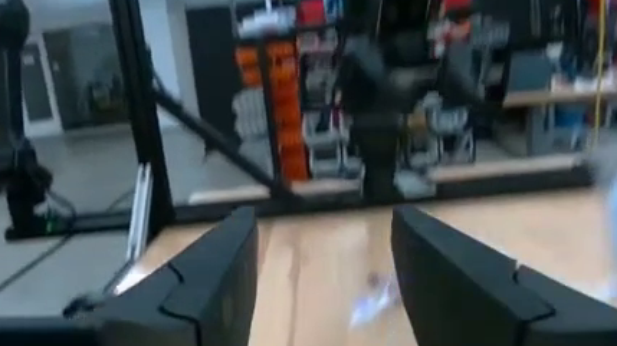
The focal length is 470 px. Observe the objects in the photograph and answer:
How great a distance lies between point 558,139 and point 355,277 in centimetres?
360.3

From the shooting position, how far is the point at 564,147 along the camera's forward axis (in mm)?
3602

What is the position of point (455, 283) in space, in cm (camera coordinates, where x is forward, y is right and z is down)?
(7.6, 2.3, 1.7)

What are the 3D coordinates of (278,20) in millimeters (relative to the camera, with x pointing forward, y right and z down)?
(2571, -173, -863)

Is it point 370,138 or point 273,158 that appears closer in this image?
point 370,138

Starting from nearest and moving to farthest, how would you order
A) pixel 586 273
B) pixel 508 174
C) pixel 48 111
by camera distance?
pixel 586 273 → pixel 508 174 → pixel 48 111

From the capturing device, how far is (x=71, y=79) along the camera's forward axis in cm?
493.9

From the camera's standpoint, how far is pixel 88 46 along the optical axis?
4.871 m

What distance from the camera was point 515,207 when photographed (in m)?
0.691

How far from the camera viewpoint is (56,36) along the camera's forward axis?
4840 millimetres

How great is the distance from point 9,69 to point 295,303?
578 millimetres

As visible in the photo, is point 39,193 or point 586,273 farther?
point 39,193

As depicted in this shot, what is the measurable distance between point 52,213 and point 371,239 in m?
0.562

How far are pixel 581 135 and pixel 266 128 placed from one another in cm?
244.4

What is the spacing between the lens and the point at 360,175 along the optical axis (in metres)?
0.778

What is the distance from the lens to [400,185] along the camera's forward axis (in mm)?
757

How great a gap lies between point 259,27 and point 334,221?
6.938 ft

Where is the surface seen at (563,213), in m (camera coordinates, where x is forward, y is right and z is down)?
(0.652, 0.343, 0.053)

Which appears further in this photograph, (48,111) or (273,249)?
(48,111)

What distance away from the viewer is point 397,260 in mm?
103

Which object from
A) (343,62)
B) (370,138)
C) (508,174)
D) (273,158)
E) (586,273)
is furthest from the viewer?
(273,158)

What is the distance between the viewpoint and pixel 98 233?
0.756m

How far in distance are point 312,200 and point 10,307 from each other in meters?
2.275
